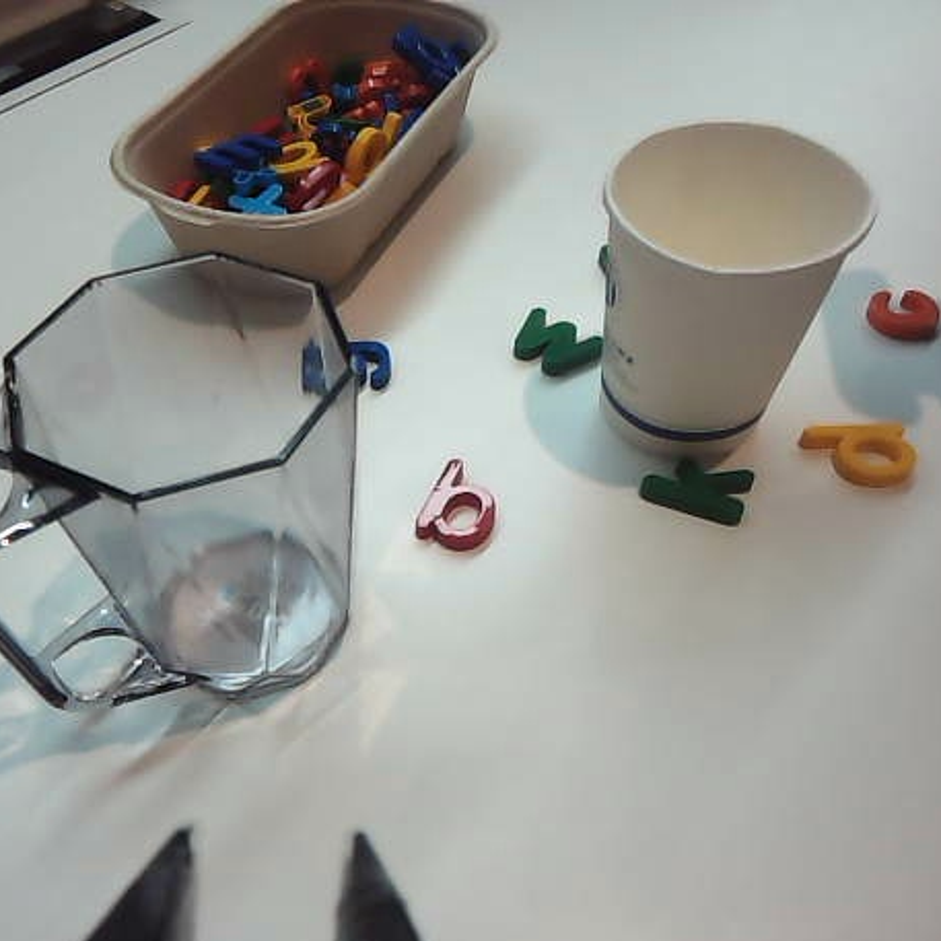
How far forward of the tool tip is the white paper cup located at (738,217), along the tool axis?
9.5 inches
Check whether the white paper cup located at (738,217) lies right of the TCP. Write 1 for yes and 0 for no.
1
